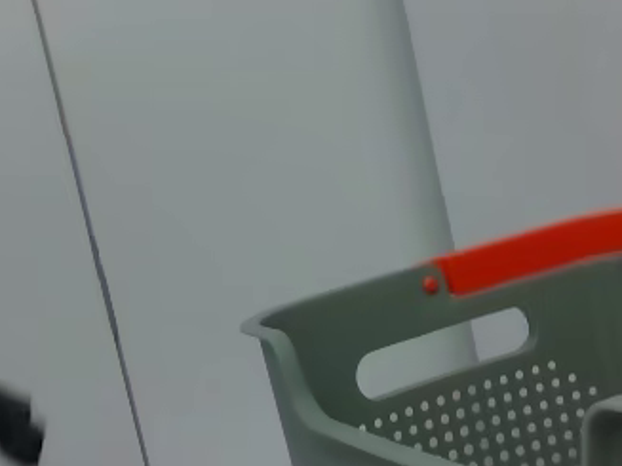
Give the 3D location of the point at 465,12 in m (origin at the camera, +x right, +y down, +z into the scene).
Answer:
(0.113, -0.162, 0.857)

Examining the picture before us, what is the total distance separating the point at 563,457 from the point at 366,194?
0.354 meters

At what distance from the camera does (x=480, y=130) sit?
2.882ft

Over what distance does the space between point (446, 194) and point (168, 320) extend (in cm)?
25.1

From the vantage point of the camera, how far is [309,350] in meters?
0.597

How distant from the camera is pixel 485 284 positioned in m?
0.652

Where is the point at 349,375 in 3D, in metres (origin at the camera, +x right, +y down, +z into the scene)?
(0.020, 0.076, 0.613)

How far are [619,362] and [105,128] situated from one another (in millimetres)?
419

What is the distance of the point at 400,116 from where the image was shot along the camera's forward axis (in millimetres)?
973

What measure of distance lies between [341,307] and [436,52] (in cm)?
36.2

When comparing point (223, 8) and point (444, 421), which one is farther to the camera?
point (223, 8)

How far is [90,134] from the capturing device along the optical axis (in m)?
0.870

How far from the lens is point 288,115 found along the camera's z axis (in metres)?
0.933

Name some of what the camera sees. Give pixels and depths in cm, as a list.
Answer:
- bin (563,436): 66.3 cm

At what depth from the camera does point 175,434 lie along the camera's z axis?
0.907m

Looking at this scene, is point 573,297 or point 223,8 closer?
point 573,297

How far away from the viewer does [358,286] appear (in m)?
0.618
